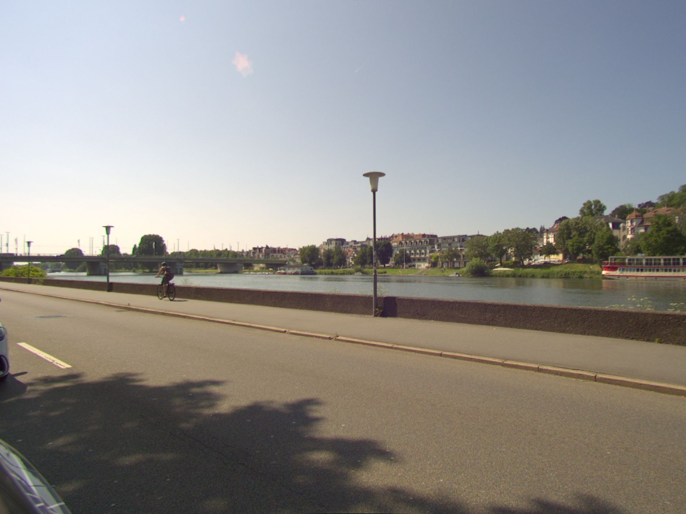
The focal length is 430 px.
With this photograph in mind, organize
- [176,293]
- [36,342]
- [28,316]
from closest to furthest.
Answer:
[36,342]
[28,316]
[176,293]

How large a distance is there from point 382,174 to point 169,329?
6.93m

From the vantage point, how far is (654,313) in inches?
296

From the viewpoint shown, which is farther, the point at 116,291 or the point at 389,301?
the point at 116,291

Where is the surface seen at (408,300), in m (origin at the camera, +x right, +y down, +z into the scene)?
(1.75, 1.10, 11.23)

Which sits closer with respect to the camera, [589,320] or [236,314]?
[589,320]

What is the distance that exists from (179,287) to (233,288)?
2365mm

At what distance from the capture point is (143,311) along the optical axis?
15.8 meters

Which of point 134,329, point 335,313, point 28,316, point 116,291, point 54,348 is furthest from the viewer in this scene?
point 116,291

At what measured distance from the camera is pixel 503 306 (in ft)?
30.8

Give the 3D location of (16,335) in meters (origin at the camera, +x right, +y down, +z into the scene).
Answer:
(-7.27, 1.70, 9.86)

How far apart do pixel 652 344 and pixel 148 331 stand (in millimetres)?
10610

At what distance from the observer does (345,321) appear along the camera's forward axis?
1121 centimetres

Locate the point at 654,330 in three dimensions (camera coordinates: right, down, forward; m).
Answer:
(5.64, 1.29, 7.51)

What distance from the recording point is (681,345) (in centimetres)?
705

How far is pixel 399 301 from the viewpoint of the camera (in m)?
11.4

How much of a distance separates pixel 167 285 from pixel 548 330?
15991mm

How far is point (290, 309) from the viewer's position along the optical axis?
14462 mm

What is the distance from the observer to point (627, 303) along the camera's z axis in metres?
8.66

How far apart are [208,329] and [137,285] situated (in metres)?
15.4

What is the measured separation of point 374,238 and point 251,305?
21.4 ft

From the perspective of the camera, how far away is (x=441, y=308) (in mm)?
10558

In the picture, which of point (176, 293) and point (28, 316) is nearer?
point (28, 316)
